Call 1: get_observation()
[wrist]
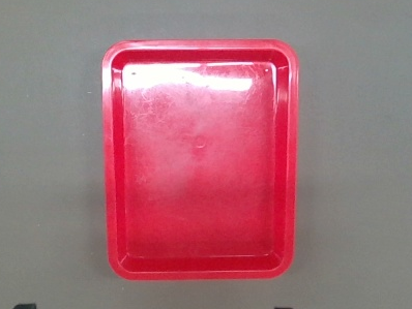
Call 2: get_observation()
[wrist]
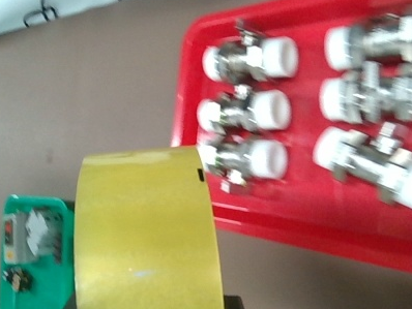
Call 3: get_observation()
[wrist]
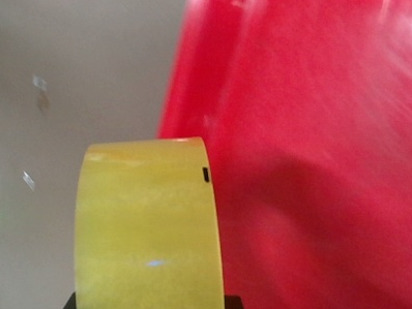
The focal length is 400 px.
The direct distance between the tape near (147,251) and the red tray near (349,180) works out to 0.131 m.
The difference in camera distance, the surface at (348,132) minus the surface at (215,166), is -0.069 m.
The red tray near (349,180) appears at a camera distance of 0.216 m.
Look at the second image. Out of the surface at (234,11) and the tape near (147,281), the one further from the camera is the surface at (234,11).
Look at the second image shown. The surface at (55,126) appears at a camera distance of 0.792 m.
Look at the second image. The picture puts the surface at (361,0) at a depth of 0.404 m.
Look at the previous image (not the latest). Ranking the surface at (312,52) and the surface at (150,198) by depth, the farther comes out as the surface at (312,52).
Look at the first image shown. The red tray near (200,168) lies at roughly 0.579 m from the camera.
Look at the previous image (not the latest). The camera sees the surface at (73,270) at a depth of 0.682 m.
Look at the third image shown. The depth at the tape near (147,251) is 0.126 m.
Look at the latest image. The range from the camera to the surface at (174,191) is 0.138 m.
